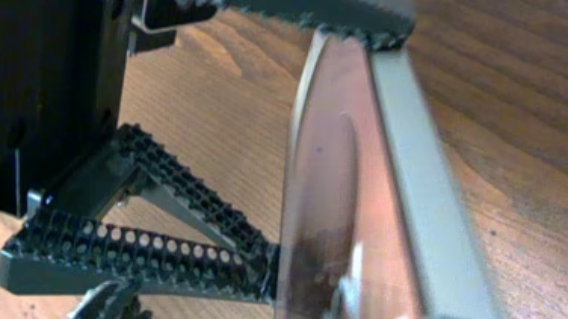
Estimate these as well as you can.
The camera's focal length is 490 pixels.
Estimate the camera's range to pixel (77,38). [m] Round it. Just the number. 0.13
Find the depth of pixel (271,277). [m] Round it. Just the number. 0.15
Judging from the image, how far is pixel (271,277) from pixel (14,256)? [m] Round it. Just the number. 0.07
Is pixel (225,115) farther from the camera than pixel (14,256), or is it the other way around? pixel (225,115)
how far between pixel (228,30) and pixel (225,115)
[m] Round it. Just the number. 0.06
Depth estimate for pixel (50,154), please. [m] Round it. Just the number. 0.14
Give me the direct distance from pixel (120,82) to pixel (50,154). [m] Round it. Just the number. 0.03
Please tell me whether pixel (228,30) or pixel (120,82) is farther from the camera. pixel (228,30)
